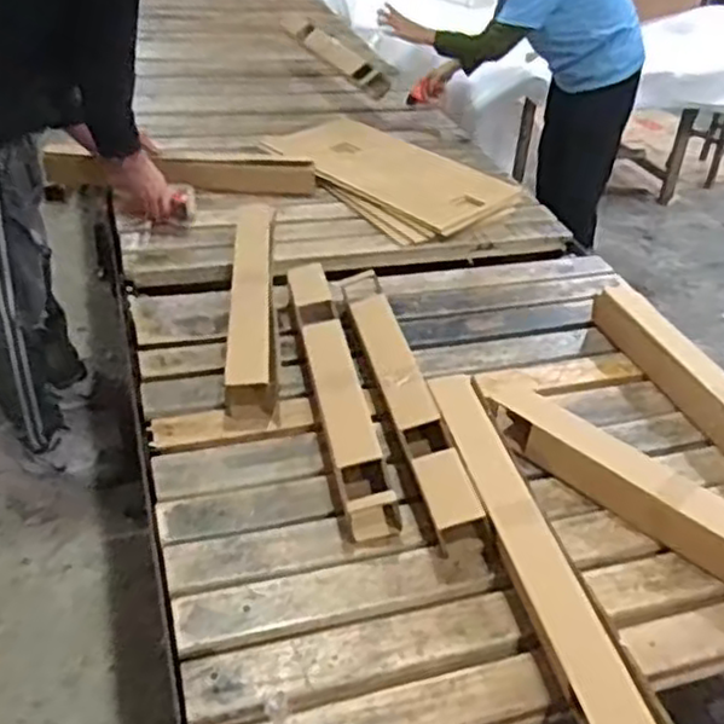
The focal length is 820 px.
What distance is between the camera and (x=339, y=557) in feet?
4.103

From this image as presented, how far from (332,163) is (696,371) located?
1089 millimetres

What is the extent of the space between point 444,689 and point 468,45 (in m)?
1.943

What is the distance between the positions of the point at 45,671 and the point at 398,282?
3.456 feet

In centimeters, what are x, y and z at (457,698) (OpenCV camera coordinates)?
(12.4, 43.4, 107.2)

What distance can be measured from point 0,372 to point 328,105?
1.376 meters

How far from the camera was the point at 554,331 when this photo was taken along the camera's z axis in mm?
1757

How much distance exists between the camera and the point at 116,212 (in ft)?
6.539

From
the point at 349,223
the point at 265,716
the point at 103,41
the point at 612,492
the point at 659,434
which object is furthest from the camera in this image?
the point at 349,223

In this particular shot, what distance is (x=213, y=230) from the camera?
6.471 feet

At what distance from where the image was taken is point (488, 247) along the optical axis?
6.777 ft

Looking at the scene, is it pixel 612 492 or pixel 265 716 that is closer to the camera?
pixel 265 716

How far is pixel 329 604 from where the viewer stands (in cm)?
119.0

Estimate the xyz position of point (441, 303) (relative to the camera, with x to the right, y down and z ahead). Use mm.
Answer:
(174, -126, 1778)

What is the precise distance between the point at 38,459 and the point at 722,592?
5.128 feet

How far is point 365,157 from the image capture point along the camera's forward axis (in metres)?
2.209

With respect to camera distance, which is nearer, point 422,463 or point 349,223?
point 422,463

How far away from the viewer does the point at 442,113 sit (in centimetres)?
279.9

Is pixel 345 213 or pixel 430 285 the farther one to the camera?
pixel 345 213

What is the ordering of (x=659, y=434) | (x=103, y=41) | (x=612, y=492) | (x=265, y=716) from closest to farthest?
(x=265, y=716), (x=612, y=492), (x=659, y=434), (x=103, y=41)

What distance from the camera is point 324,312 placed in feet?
5.479

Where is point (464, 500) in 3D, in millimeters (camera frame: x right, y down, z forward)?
(161, 216, 1283)

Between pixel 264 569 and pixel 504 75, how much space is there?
6.638 feet
